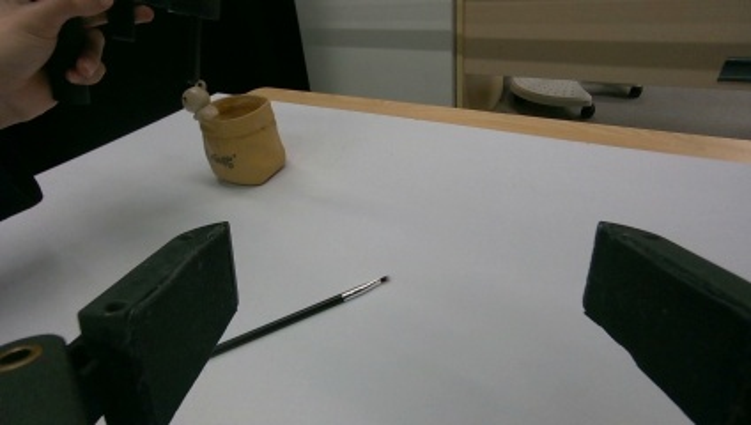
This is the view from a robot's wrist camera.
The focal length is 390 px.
<question>Exceeds 0.2 meters in width: the cup? Return a boolean.</question>
<answer>false</answer>
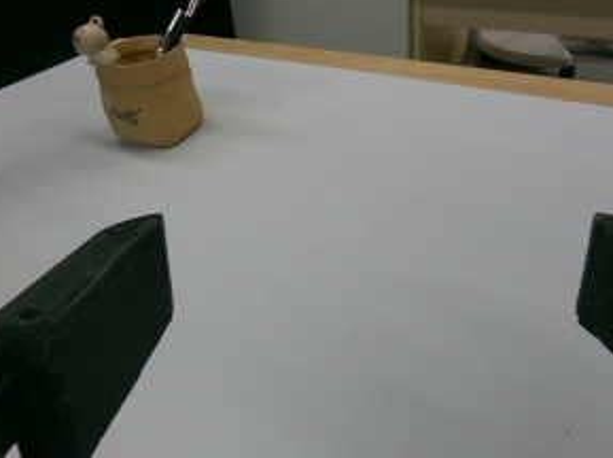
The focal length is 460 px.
<question>Exceeds 0.05 meters in width: the tan pouch-shaped cup? Return a boolean.</question>
<answer>true</answer>
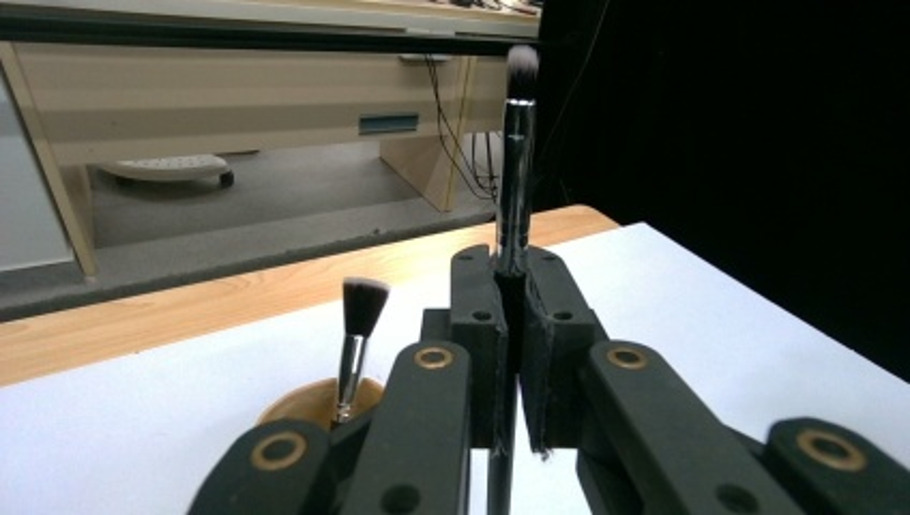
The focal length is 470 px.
<question>Exceeds 0.01 meters in width: the thin dark brush near [365, 290]? Return a boolean.</question>
<answer>true</answer>
